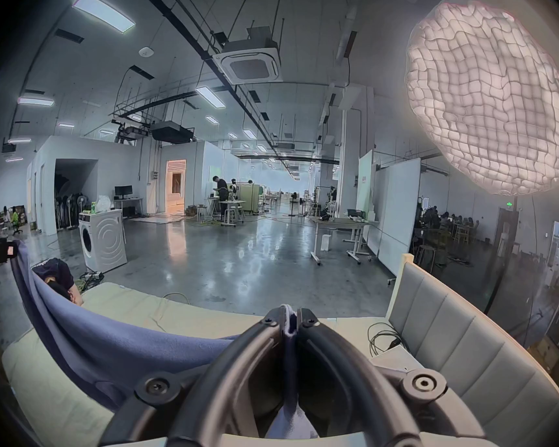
> Between point [356, 308] and point [345, 248], how much farther out is the latter?
A: 2.28 m B: 4.36 m C: 8.32 m
A
> In this picture, how far from the camera is point [249, 250]?
A: 2.08 m B: 0.72 m C: 3.52 m D: 1.23 m
C
> What's the camera's distance to point [322, 178]?
A: 6.87 m B: 11.05 m
A
> Checking: how far is point [286, 262] from my camera right now?
A: 0.66 m B: 3.06 m C: 1.42 m D: 0.31 m
B
> what depth is point [371, 92] at
A: 2.76 m B: 8.46 m C: 4.83 m D: 14.82 m
C
